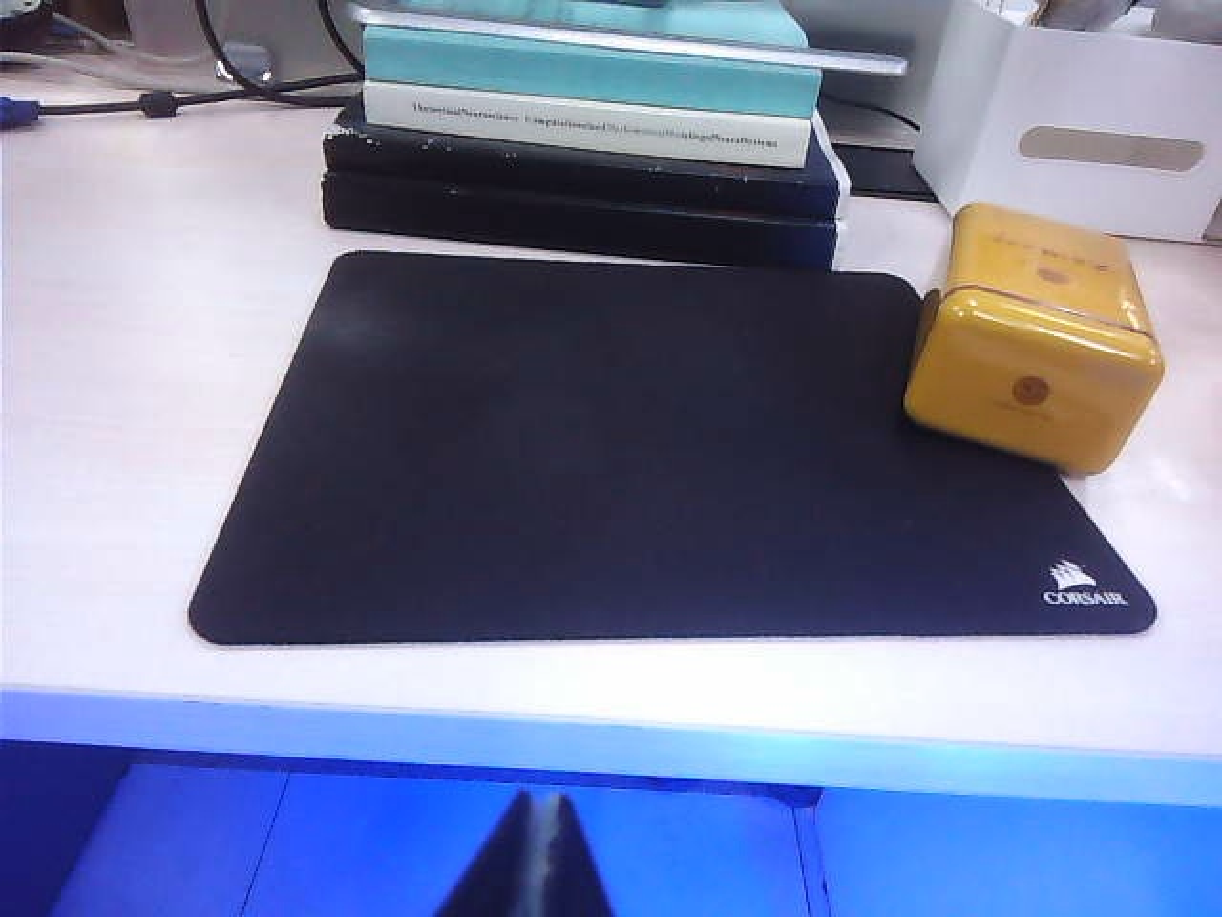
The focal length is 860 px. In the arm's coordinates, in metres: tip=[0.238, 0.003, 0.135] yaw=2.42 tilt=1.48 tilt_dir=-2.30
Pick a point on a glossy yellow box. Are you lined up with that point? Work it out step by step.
Glossy yellow box: pixel (1037, 362)
Going straight down, the gripper lands: below the picture
Offset right in the picture ~ 0.167 m
Offset up in the picture ~ 0.243 m
Picture right, in the arm's axes = (cos(yaw), sin(yaw)) = (cos(2.42), sin(2.42)) = (-0.751, 0.661)
Picture up, in the arm's axes = (-sin(yaw), cos(yaw)) = (-0.661, -0.751)
Move = offset right * picture right + offset up * picture up = 0.167 * (-0.751, 0.661) + 0.243 * (-0.661, -0.751) = (-0.286, -0.072) m
Goal = tip + move = (0.238, 0.003) + (-0.286, -0.072) = (-0.048, -0.069) m
Length of the move = sqrt((-0.286)**2 + (-0.072)**2) = 0.295 m
Lined up (within 0.02 m)? 0.295 >= 0.02, so no
